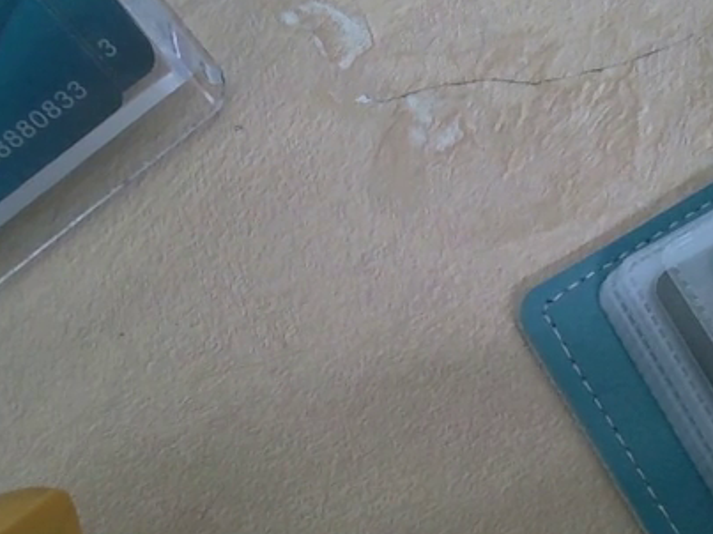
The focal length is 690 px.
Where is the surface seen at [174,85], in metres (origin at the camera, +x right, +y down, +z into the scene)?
(-0.028, -0.028, 0.107)

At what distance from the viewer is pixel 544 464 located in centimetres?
10.3

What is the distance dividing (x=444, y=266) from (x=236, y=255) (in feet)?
0.108

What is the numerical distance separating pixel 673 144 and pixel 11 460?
115 millimetres

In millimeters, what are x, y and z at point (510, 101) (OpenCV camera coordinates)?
(25, -27, 110)

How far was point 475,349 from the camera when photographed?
106 mm

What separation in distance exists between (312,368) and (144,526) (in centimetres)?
3.5

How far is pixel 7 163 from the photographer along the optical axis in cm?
10.3

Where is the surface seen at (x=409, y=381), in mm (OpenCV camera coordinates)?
(8, 17, 106)

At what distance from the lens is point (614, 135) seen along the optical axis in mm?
108

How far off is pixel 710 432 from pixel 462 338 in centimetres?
3.8

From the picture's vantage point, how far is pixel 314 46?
0.114 metres

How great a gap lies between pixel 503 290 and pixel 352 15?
5.2 cm

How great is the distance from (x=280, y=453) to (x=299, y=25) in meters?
0.069

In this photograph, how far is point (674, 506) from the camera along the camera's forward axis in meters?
0.096

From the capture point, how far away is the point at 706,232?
0.312ft

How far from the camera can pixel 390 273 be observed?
0.108m

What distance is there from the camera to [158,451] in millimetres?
108
